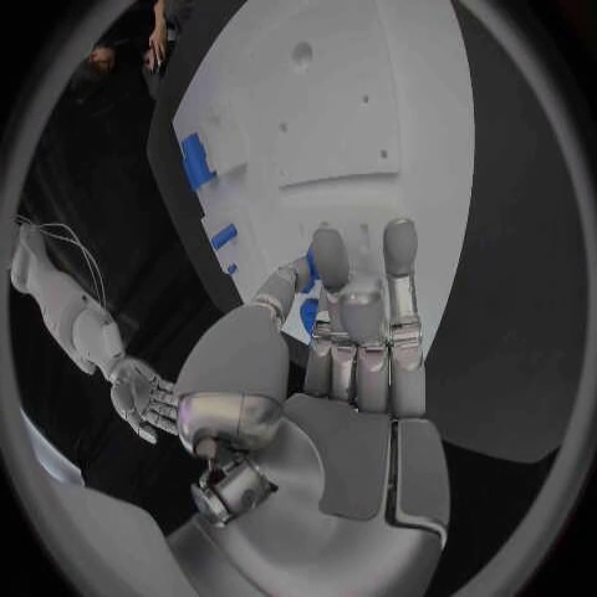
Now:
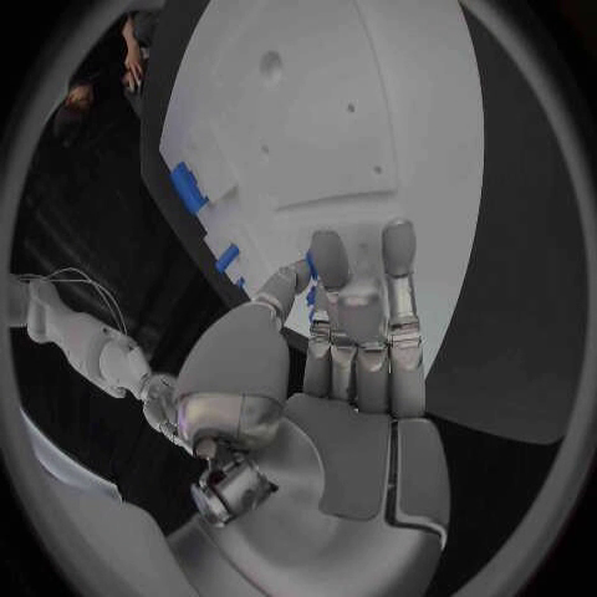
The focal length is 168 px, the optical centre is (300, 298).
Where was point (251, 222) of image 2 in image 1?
[255, 202]
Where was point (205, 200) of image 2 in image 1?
[212, 175]
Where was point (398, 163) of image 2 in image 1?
[401, 152]
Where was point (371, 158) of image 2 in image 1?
[378, 143]
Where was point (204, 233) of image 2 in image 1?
[202, 216]
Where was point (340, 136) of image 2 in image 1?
[353, 121]
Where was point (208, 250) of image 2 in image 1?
[202, 236]
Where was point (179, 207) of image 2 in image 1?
[181, 186]
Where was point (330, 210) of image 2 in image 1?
[335, 192]
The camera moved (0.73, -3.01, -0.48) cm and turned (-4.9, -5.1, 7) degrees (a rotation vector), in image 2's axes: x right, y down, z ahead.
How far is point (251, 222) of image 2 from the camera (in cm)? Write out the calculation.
Match in image 1: (255, 202)
Lens distortion: too large to triangulate
Depth by eye ≈ 18.8 cm
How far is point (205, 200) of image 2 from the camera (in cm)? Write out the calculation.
Match in image 1: (212, 175)
Lens distortion: too large to triangulate
Depth by eye ≈ 19.6 cm
